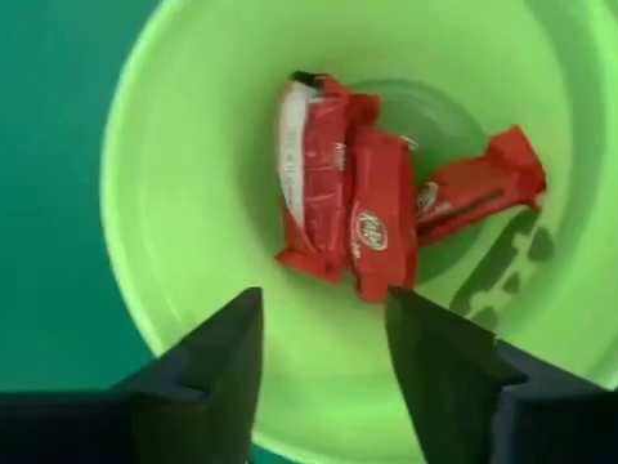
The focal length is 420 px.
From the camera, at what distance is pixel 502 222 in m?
0.175

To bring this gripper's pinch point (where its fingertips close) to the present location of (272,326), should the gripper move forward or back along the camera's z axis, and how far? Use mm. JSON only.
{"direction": "forward", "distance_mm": 53}

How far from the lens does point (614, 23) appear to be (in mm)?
91

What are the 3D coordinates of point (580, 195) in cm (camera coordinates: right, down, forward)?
(8.0, -1.1, 12.5)

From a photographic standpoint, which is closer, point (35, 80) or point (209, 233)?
point (209, 233)

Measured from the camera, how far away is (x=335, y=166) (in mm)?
171

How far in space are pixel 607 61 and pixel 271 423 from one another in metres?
0.129

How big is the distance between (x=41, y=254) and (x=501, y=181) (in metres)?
0.276

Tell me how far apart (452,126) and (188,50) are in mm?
127

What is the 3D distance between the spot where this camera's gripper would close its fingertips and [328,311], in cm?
7.6

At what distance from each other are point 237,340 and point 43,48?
0.866 ft

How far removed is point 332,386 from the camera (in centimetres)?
14.5

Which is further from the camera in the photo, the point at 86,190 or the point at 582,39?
the point at 86,190

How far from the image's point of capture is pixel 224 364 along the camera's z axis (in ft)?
0.209

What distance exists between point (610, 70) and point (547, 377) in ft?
0.255

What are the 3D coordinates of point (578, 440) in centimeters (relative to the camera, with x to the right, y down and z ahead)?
(2.9, 2.3, 4.6)

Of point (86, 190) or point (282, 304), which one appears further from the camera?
point (86, 190)

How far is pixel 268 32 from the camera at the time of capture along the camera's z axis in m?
0.135

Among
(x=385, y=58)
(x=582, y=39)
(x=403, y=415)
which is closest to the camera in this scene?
(x=582, y=39)

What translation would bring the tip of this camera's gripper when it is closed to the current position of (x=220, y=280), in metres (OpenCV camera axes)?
(-0.039, -0.001, 0.044)

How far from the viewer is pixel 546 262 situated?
0.138 metres

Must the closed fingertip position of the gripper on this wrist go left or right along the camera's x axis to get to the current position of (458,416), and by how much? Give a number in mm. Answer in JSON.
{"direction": "right", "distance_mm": 19}

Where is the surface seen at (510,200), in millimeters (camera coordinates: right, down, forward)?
(73, -11, 154)

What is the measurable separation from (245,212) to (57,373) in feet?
0.697

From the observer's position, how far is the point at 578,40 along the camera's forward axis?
10.3 cm

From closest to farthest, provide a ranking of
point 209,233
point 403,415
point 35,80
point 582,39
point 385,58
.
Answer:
1. point 582,39
2. point 403,415
3. point 209,233
4. point 385,58
5. point 35,80

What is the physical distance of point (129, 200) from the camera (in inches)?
4.81
